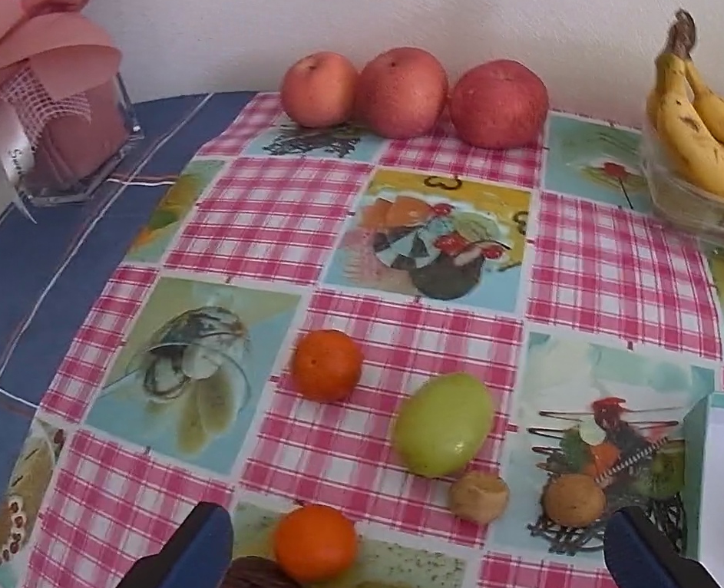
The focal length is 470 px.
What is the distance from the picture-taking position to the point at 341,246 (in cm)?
29.9

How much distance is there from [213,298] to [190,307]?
17 mm

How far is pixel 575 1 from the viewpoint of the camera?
0.31 m

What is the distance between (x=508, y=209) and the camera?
0.30 metres

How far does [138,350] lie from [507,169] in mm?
289

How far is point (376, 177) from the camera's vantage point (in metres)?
0.34

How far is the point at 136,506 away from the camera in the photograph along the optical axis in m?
0.21

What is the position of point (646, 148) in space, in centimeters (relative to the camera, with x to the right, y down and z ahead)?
(19.2, -11.0, 27.5)

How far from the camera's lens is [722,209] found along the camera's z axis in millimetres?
226

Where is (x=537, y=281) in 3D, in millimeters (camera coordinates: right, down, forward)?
(102, -9, 263)

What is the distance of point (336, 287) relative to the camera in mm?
281

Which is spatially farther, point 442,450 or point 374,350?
point 374,350

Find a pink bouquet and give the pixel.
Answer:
[0,61]

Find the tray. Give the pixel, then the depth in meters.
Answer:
(699,445), 0.167 meters

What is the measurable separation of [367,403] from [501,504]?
3.36 inches

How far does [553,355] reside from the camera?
0.23 metres

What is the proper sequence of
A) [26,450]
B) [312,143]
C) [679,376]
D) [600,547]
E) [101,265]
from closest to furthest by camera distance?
[600,547], [679,376], [26,450], [101,265], [312,143]

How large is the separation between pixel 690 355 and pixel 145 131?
0.54m

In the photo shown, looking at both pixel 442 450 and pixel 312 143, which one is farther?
pixel 312 143
